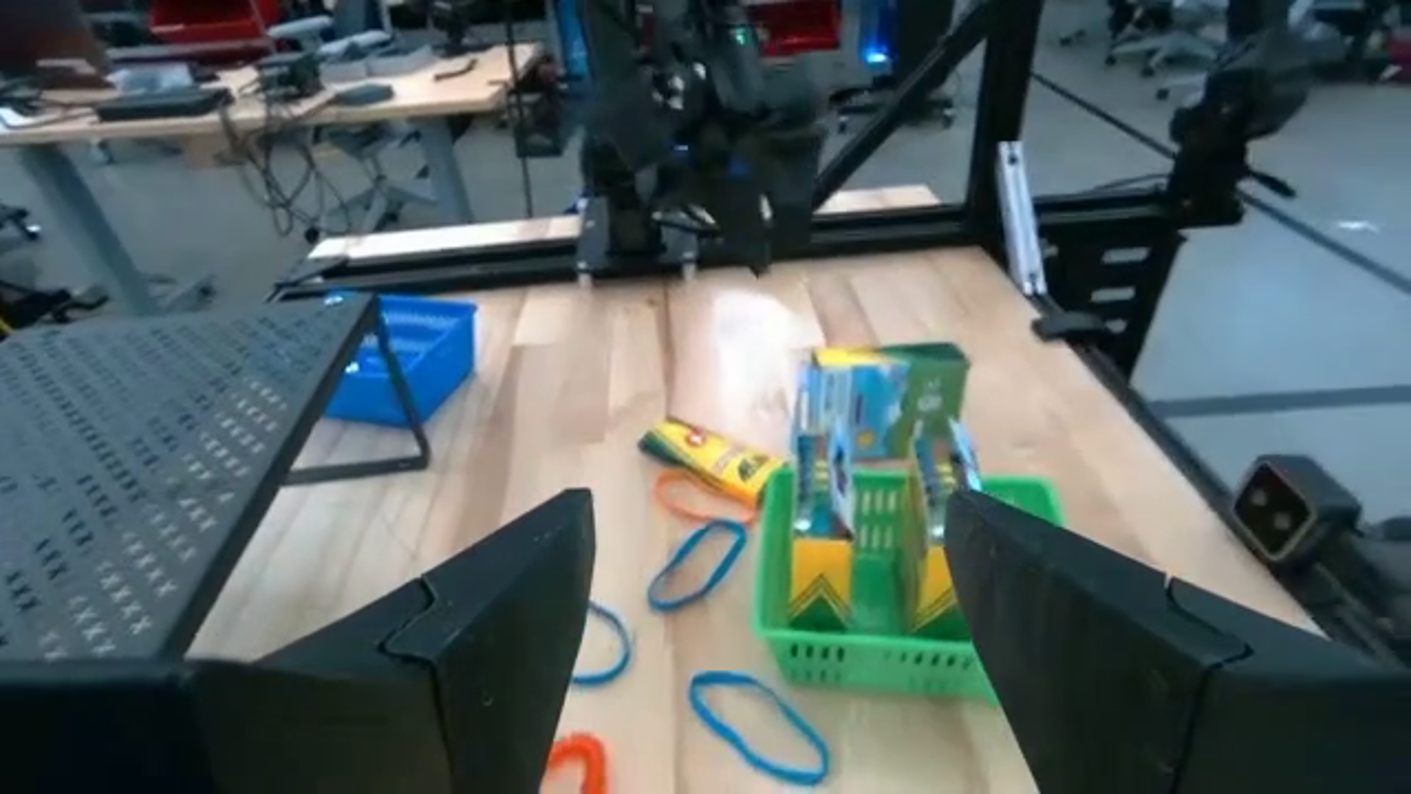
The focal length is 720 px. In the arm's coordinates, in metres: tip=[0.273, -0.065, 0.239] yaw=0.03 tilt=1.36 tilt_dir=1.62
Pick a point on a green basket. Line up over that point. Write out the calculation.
Green basket: at (885, 662)
Spot straight below the gripper: below the image
Error right in the image ≈ 0.054 m
Error up in the image ≈ 0.131 m
Image right, in the arm's axes = (cos(yaw), sin(yaw)) = (cos(0.03), sin(0.03)) = (1.000, 0.030)
Image up, in the arm's axes = (-sin(yaw), cos(yaw)) = (-0.030, 1.000)
Move = error right × image right + error up × image up = 0.054 × (1.000, 0.030) + 0.131 × (-0.030, 1.000) = (0.050, 0.133) m
Target = tip + move = (0.273, -0.065) + (0.050, 0.133) = (0.323, 0.068) m
Length of the move = √(0.050² + 0.133²) = 0.142 m
Lined up before the move (within 0.02 m)? 0.142 ≥ 0.02, so no
